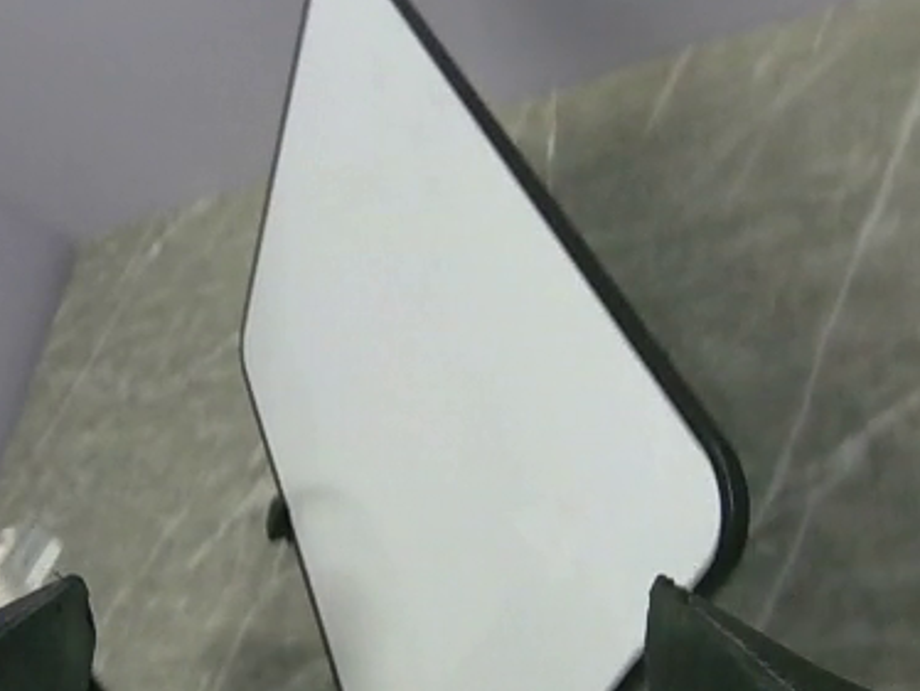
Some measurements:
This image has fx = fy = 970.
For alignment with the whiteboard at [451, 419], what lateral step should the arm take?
Right by 2.5 centimetres.
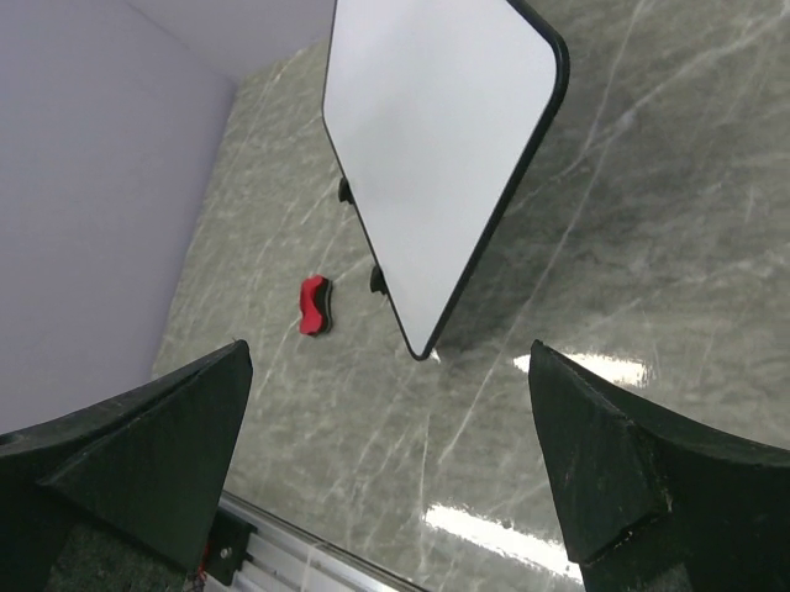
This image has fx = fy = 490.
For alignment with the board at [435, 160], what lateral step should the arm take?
Right by 2.8 centimetres.
